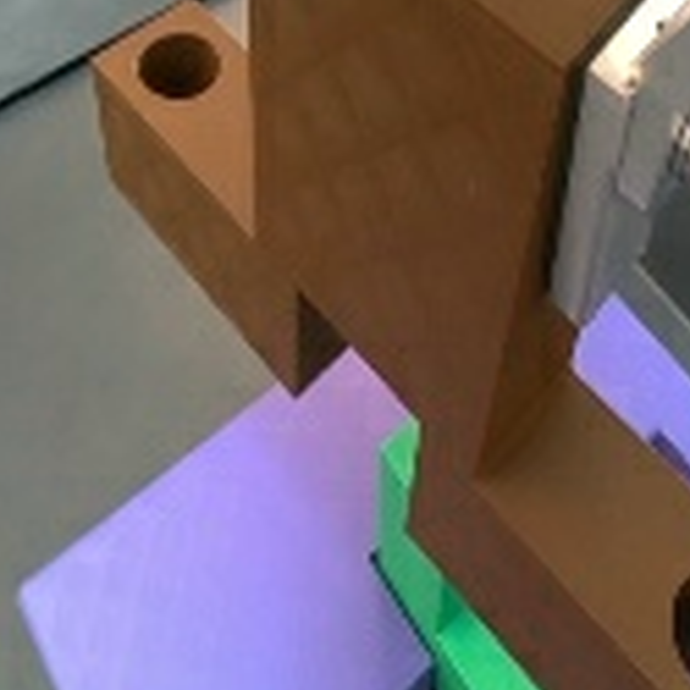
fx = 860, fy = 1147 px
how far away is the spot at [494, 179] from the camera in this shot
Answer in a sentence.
The spot at [494, 179] has a depth from the camera of 11.7cm.
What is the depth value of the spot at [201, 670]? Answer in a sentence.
Relative to the camera, the spot at [201, 670] sits at a depth of 27.8cm.
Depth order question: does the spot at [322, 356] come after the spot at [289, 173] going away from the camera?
yes
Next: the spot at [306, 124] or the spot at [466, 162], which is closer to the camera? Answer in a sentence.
Of the spot at [306, 124] and the spot at [466, 162], the shallower in depth is the spot at [466, 162].
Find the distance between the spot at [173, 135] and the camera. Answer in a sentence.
From where the picture was taken, the spot at [173, 135] is about 19.6cm away.
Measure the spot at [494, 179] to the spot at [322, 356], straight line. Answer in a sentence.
The direct distance between the spot at [494, 179] and the spot at [322, 356] works out to 8.8cm.
